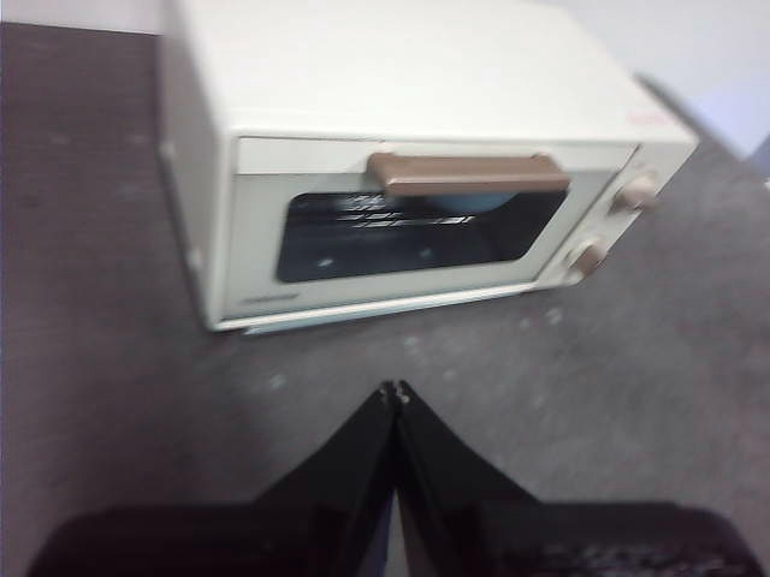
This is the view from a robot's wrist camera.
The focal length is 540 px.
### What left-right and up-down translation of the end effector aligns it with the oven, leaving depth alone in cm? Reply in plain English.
It needs 2 cm to the right and 3 cm up.

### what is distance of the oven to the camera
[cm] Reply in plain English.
Roughly 33 cm from the viewpoint.

